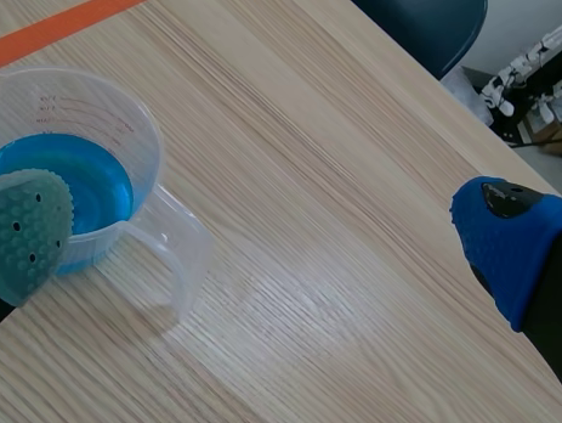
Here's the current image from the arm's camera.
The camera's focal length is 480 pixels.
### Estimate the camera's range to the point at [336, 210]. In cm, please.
Roughly 38.2 centimeters from the viewpoint.

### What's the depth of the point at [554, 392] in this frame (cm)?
Roughly 39.7 centimeters.

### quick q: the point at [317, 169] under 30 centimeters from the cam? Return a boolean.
false

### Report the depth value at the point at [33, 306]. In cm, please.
26.9 centimeters.

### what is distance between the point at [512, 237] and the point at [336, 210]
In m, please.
Around 0.289 meters.

